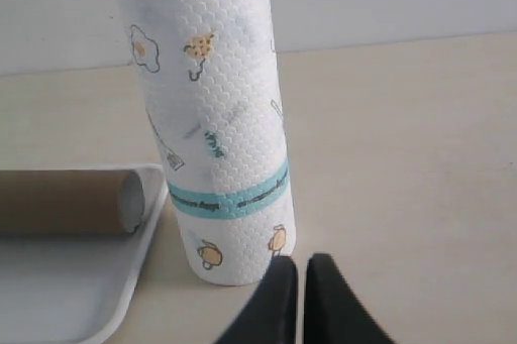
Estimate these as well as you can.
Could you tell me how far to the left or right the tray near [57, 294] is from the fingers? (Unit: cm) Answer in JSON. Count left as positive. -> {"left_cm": 17.2}
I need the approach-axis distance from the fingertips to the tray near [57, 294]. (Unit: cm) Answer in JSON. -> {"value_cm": 19.9}
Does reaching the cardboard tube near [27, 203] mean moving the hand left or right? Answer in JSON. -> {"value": "left"}
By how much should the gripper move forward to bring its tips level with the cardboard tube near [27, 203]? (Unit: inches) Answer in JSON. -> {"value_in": 9.4}
